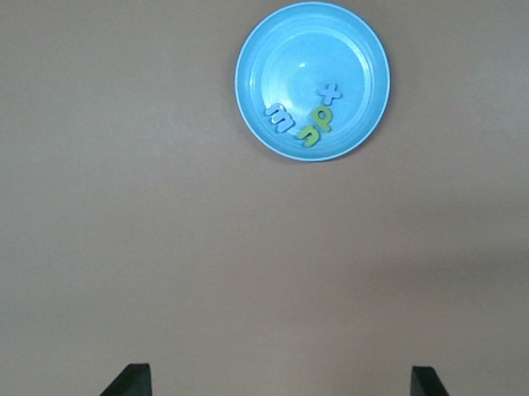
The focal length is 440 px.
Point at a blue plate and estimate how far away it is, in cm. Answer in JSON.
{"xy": [305, 51], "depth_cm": 57.9}
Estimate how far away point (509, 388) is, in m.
0.644
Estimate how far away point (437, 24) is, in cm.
57.2
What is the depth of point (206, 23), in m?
0.581
